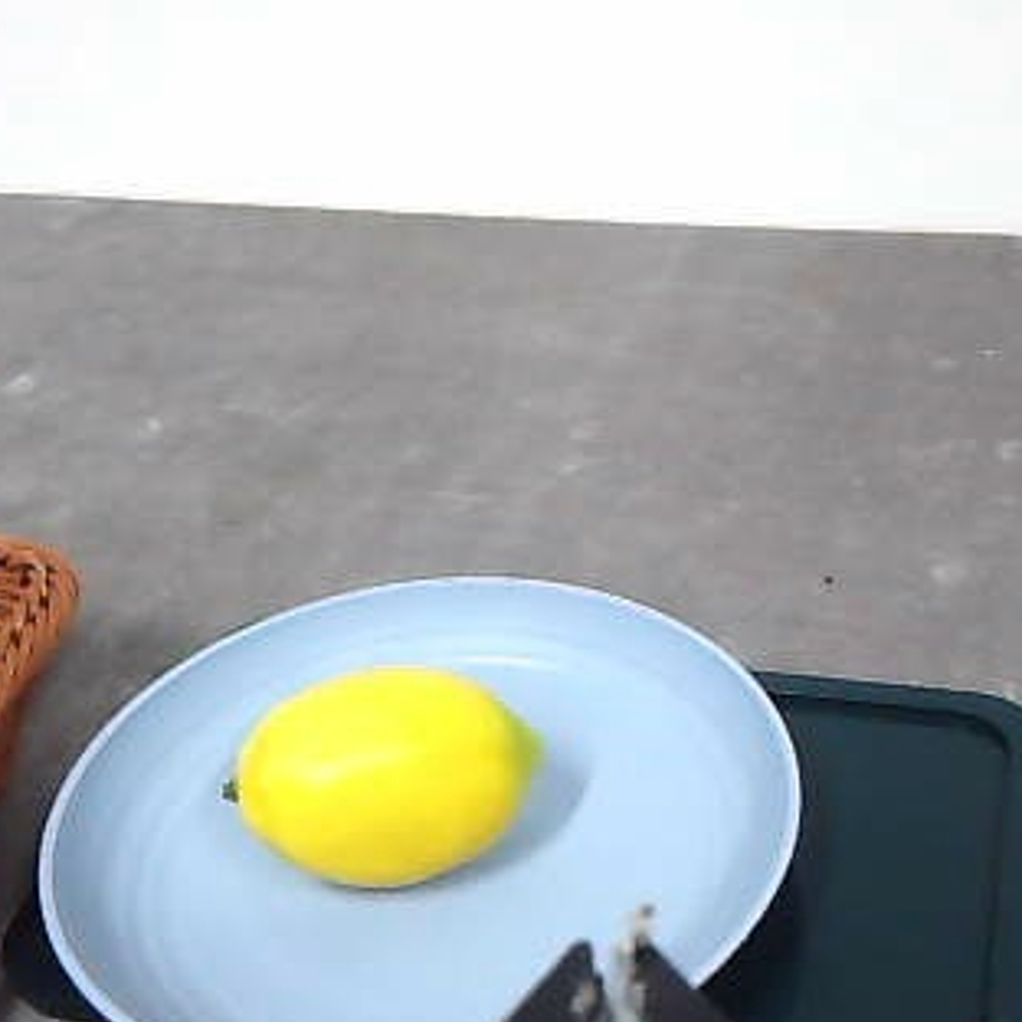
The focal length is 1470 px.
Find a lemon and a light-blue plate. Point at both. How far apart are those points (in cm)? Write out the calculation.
Lemon: at (391, 774), depth ≈ 36.3 cm
Light-blue plate: at (280, 981), depth ≈ 37.3 cm
Gap in the image plane ≈ 6.0 cm
Depth gap = 37.3 - 36.3 = 1.0 cm
Total distance = sqrt(gap in the image plane^2 + depth gap^2) = sqrt(6.0^2 + 1.0^2) = 6.1 cm
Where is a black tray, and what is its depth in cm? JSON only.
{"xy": [886, 981], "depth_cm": 36.9}
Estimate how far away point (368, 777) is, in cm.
36.2
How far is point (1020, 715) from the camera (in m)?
0.437
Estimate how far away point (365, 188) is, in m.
0.787
